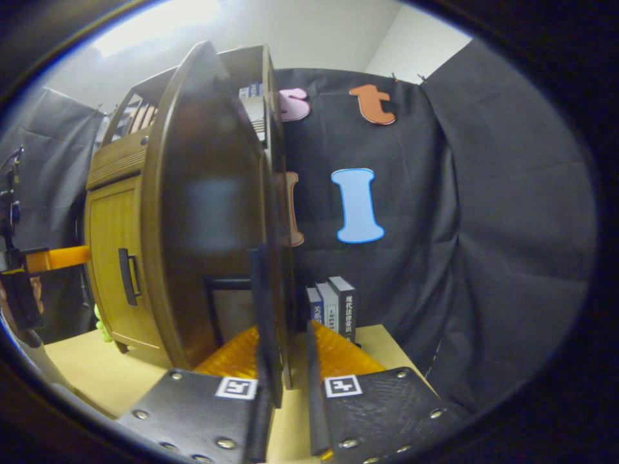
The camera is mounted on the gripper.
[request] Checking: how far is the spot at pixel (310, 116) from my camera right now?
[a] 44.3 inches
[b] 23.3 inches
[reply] b
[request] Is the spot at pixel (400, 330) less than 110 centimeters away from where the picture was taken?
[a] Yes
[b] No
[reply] a
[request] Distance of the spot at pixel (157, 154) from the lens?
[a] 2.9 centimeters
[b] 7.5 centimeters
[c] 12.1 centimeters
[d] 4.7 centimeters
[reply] b
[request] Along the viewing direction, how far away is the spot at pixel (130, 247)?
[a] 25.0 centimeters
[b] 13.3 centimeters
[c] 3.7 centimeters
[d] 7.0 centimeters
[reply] a
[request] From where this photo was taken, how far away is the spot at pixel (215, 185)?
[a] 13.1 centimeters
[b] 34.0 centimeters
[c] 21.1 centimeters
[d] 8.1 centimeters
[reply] a
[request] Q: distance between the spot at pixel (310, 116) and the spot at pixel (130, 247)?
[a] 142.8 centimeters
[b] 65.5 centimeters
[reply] b
